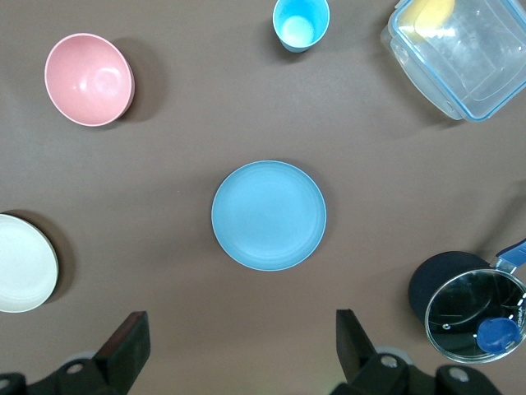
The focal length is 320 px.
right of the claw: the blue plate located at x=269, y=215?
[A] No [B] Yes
B
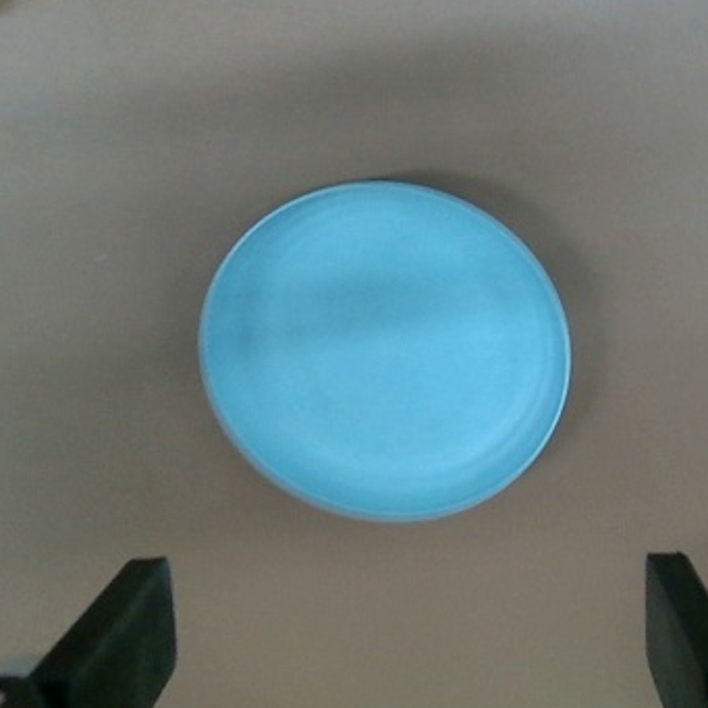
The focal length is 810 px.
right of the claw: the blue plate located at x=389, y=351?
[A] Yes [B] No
B
